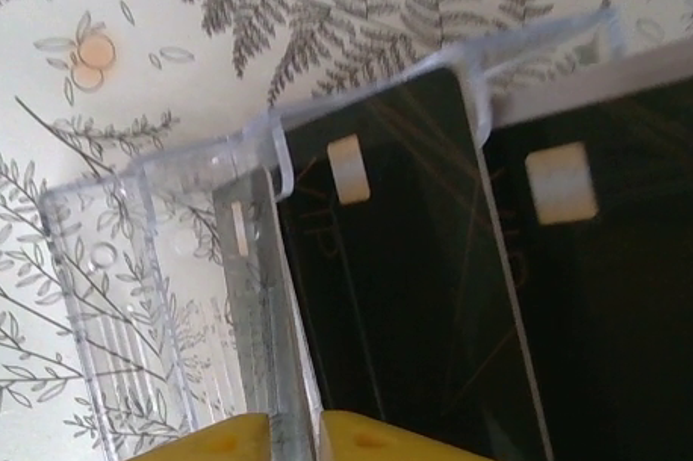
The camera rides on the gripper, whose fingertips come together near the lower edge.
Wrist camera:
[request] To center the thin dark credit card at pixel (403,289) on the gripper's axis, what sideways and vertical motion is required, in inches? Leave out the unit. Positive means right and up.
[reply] [0.7, 0.9]
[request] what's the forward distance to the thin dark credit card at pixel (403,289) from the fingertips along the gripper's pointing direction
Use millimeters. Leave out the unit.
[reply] 9
